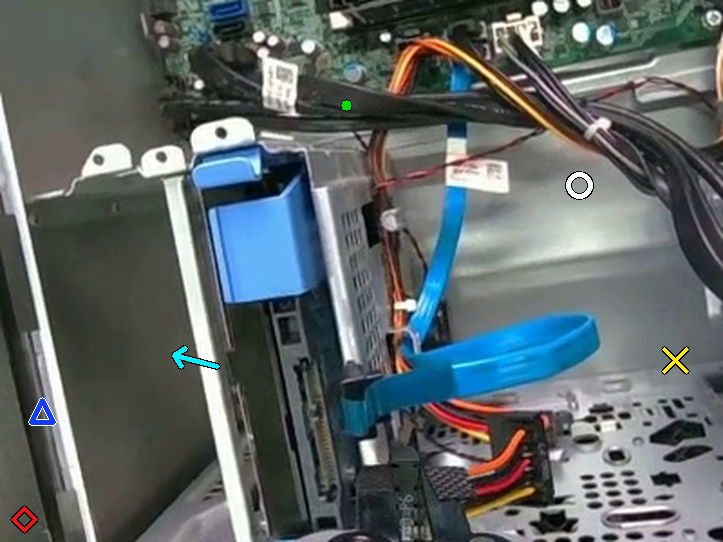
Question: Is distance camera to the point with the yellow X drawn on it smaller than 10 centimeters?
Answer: no

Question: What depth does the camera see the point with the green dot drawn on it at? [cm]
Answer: 25.1

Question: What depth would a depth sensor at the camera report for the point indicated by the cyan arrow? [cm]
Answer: 30.5

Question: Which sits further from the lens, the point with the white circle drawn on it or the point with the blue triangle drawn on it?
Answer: point with the white circle drawn on it

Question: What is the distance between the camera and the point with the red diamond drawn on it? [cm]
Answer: 19.6

